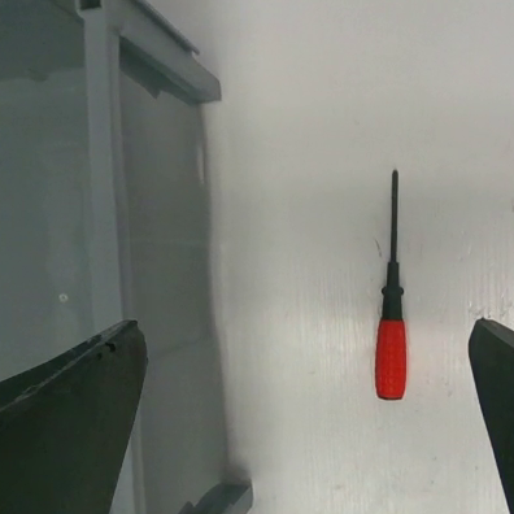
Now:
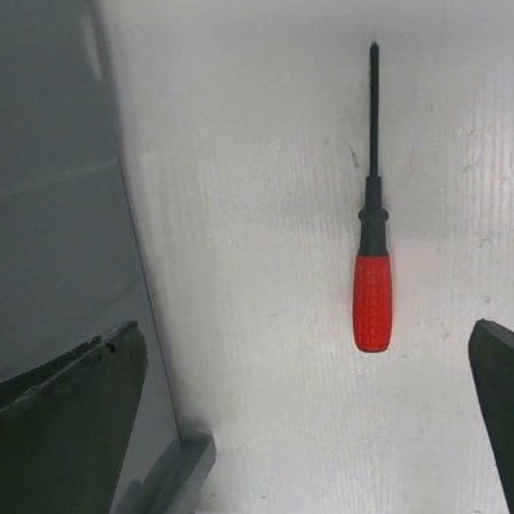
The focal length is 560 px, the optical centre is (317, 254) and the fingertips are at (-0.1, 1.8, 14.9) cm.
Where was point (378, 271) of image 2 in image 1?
[396, 333]
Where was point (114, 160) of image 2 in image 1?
[203, 242]
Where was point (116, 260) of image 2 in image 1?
[197, 313]
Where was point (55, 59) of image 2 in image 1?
[180, 165]
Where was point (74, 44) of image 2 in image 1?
[190, 159]
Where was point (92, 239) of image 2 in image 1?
[185, 290]
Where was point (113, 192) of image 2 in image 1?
[199, 262]
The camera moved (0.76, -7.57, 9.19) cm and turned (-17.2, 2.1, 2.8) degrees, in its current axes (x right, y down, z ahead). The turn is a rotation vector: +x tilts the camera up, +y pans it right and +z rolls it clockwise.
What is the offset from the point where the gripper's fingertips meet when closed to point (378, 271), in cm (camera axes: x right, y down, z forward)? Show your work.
Same point in image 1: (396, 333)
Lens distortion: small
Corrected for the turn = (396, 333) rotated by (17.2, -2.1, -2.8) degrees = (375, 160)
Shift in y = 160 - 271 = -111 px
Pixels from centre = 160 - 254 = -94 px
Depth = (focal length * move down - pixels from centre * move ahead) / shift = (560 * (-7.57) - (-94) * 9.19) / (-111) = (-4239.2 - (-863.86)) / (-111) = -3375.34 / (-111) = 30.4 cm
Right of the camera = (x - centre x) * depth / focal length = (378 - 317) * 30.4 / 560 = 3.3 cm
Down from the camera = (y - centre y) * depth / focal length = (271 - 254) * 30.4 / 560 = 0.9 cm
From the fingertips = (right, down, depth) - fingertips = (3.3, 0.9, 30.4) - (-0.1, 1.8, 14.9) = (3.4, -0.9, 15.5) cm
Between the fingers? no
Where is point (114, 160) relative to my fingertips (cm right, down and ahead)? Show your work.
Same point in image 1: (203, 242)
Lens distortion: small
Corrected for the turn = (203, 242) rotated by (17.2, -2.1, -2.8) degrees = (170, 73)
Shift in y = 73 - 160 = -87 px
Pixels from centre = 73 - 254 = -181 px
Depth = (focal length * move down - pixels from centre * move ahead) / shift = (560 * (-7.57) - (-181) * 9.19) / (-87) = (-4239.2 - (-1663.39)) / (-87) = -2575.81 / (-87) = 29.6 cm
Right of the camera = (x - centre x) * depth / focal length = (114 - 317) * 29.6 / 560 = -10.7 cm
Down from the camera = (y - centre y) * depth / focal length = (160 - 254) * 29.6 / 560 = -5.0 cm
From the fingertips = (right, down, depth) - fingertips = (-10.7, -5.0, 29.6) - (-0.1, 1.8, 14.9) = (-10.6, -6.8, 14.7) cm
Between the fingers? no
